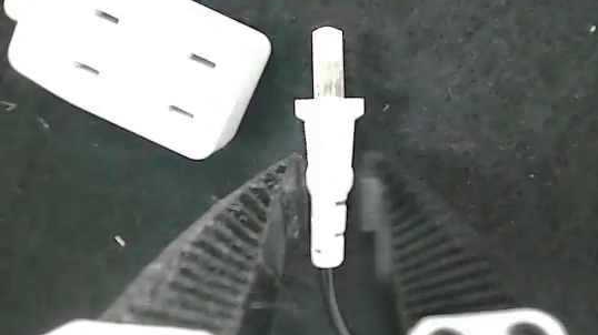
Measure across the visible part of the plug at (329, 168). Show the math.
Physical size ≈ 5.7 cm
Endpoints: (329, 27), (329, 267)
Size in pixels = 267 - 27 = 240 px
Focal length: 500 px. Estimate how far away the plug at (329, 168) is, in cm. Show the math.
Depth = focal length · physical size / size in pixels = 500 · 5.7 / 240 = 11.9 cm
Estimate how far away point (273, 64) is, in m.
0.125
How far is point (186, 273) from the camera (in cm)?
9.0
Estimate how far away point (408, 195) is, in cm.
11.0
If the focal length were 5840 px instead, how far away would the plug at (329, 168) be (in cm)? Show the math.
Depth = focal length · physical size / size in pixels = 5840 · 5.7 / 240 = 138.7 cm
